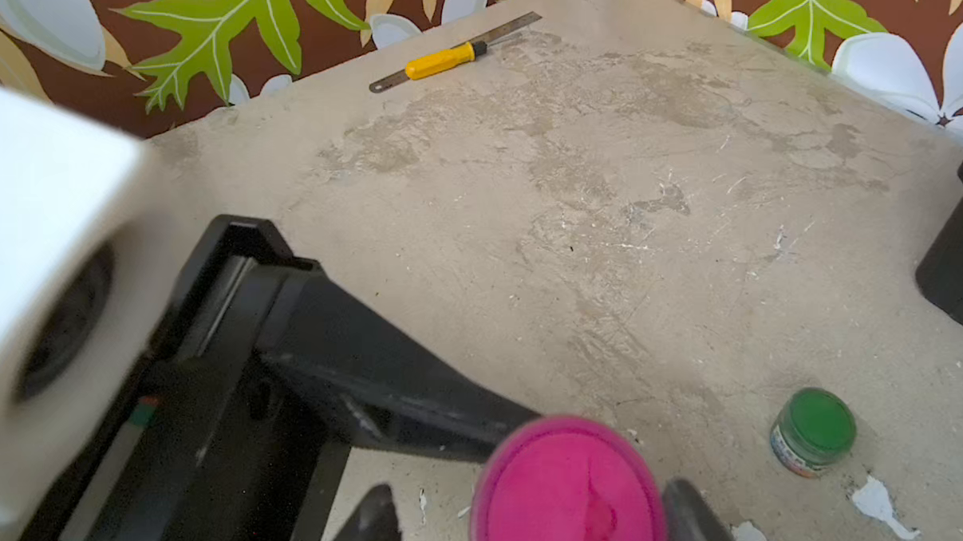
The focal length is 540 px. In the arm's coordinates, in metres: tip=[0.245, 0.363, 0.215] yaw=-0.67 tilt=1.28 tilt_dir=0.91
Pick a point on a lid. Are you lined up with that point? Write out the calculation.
Lid: pixel (570, 536)
Where the gripper would land if lowered straight down: (528, 513)
Error right in the image: about 0.007 m
Error up in the image: about -0.005 m
Image right, in the arm's axes = (cos(yaw), sin(yaw)) = (cos(-0.67), sin(-0.67)) = (0.784, -0.621)
Image up, in the arm's axes = (-sin(yaw), cos(yaw)) = (0.621, 0.784)
Move = error right * image right + error up * image up = 0.007 * (0.784, -0.621) + (-0.005) * (0.621, 0.784) = (0.002, -0.008) m
New position = tip + move = (0.245, 0.363) + (0.002, -0.008) = (0.247, 0.355) m
Distance to move = sqrt(0.002^2 + (-0.008)^2) = 0.008 m
Lined up (within 0.02 m)? 0.008 < 0.02, so yes
